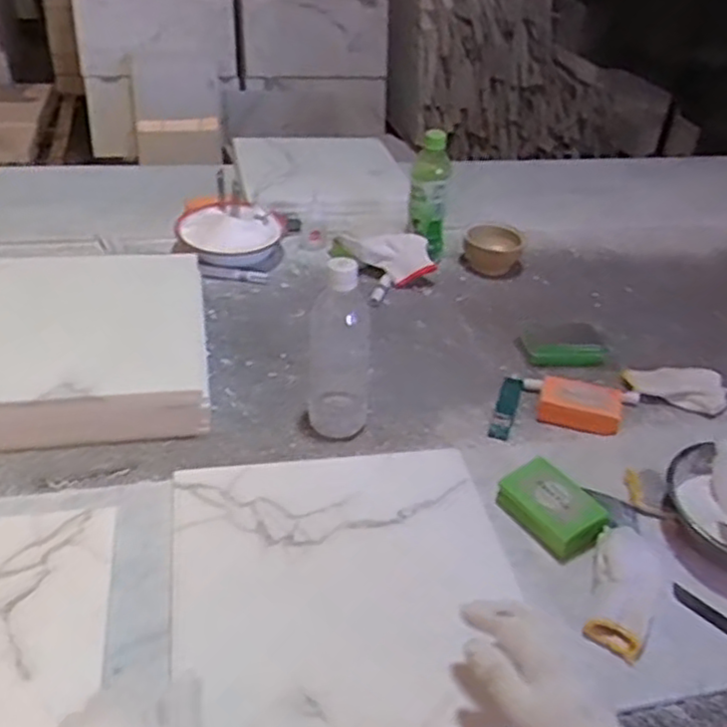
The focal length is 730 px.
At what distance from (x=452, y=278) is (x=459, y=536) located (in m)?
0.550

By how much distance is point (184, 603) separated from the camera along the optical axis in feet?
2.046

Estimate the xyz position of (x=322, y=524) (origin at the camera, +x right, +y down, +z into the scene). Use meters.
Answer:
(-0.039, 0.153, 0.696)

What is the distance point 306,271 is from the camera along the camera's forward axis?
3.674 feet

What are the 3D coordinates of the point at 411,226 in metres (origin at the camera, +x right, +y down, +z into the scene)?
(0.077, -0.218, 1.171)

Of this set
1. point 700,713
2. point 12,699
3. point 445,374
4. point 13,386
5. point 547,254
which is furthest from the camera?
point 547,254

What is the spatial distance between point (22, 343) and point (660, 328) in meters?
0.881

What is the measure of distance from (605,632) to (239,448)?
41.2 cm

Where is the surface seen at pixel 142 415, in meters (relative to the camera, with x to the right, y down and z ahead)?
(-0.236, 0.056, 0.786)

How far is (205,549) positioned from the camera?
2.199 ft

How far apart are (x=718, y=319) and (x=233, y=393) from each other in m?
0.740

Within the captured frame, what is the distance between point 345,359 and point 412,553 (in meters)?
0.225

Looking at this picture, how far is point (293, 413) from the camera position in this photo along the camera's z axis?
2.781 ft

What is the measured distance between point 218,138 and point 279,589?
2.297 metres

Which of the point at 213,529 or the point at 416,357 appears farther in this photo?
the point at 416,357

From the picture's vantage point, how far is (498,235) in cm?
117.5

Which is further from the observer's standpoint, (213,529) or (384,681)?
(213,529)

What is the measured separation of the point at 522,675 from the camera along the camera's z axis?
0.514m

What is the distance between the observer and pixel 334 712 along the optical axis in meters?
0.557

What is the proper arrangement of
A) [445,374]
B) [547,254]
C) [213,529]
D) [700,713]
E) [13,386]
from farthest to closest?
[547,254] → [445,374] → [13,386] → [213,529] → [700,713]

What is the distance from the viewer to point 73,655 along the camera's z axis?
576 mm

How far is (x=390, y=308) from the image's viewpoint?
3.425 ft
